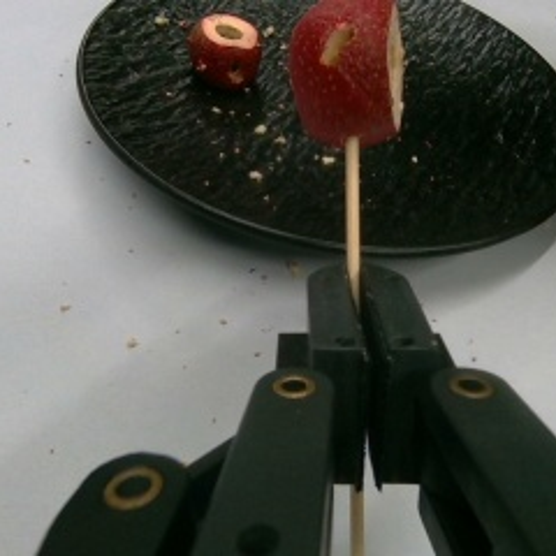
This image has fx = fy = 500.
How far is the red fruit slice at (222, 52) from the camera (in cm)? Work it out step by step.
Physical span ≈ 2.8 cm
Edges: (191, 52), (260, 52)
Apparent span = 260 − 191 = 69 px
Distance from the camera = focal length × physical span / apparent span = 500 × 2.8 / 69 = 20.3 cm
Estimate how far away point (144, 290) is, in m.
0.157
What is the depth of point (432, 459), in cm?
7.3
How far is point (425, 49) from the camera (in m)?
0.252
